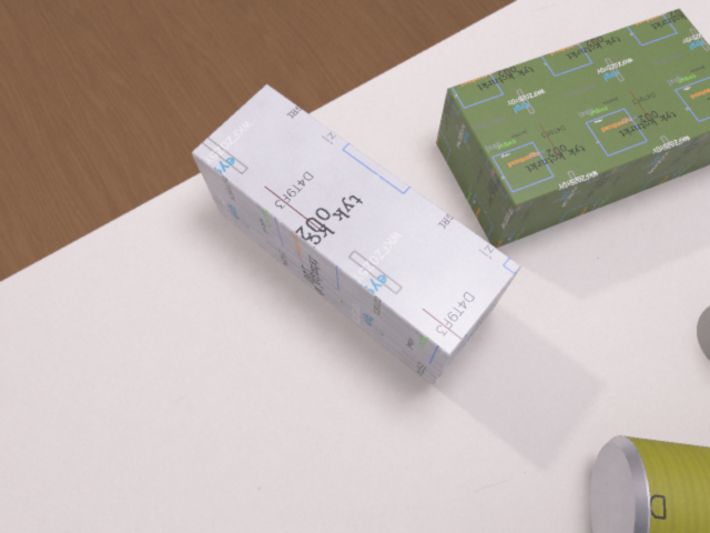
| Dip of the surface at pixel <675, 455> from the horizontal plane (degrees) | 46 |
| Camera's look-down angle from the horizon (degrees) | 68 |
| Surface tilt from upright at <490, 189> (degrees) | 0 |
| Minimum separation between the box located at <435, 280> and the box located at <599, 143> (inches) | 1.3 |
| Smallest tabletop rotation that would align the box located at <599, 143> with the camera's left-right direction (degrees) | 22 |
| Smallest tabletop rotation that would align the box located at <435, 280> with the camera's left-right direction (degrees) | 40 |
